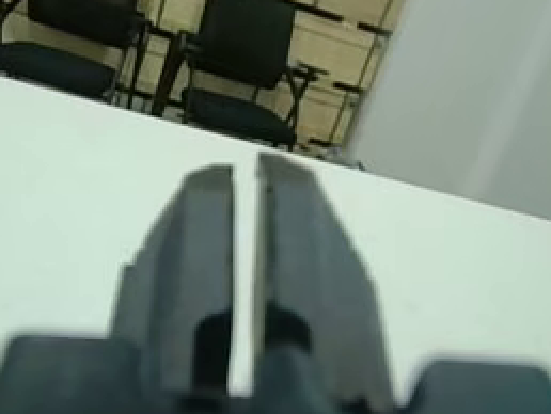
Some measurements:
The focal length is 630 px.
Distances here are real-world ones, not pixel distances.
From pixel (340,363) to pixel (176,67) it is 293 cm.
Pixel (376,97) sits deeper in the scene than pixel (528,261), by 248 cm.
The distance from the camera to pixel (176,67) is 288 cm.
Pixel (276,348) lies at roughly 7 cm from the camera.
